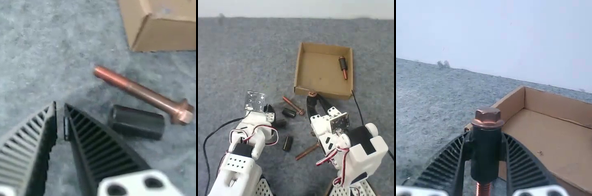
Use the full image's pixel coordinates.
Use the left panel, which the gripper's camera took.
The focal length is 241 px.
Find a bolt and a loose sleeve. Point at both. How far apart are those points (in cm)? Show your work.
Bolt: pixel (141, 94), depth ≈ 16.2 cm
Loose sleeve: pixel (136, 122), depth ≈ 14.6 cm
Difference in the image plane ≈ 1.6 cm
Depth difference = 16.2 − 14.6 = 1.6 cm
Distance = √(difference in the image plane² + depth difference²) = √(1.6² + 1.6²) = 2.3 cm
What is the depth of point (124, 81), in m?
0.164
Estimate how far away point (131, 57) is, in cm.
18.3
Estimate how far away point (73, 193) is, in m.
0.141
